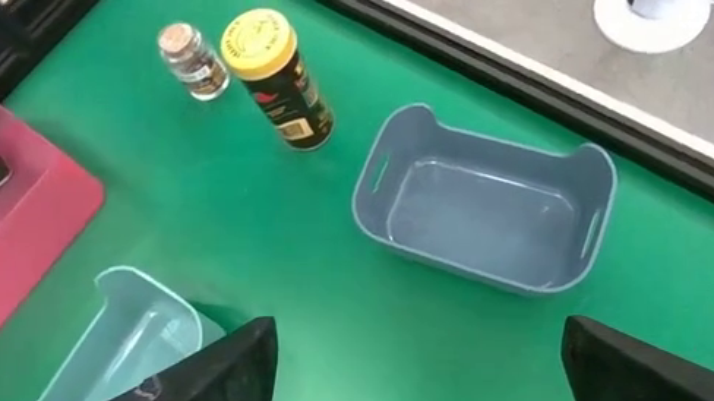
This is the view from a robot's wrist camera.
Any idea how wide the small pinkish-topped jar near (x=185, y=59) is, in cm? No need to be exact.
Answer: Around 4 cm across.
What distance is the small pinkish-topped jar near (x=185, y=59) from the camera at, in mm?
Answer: Somewhere near 396 mm.
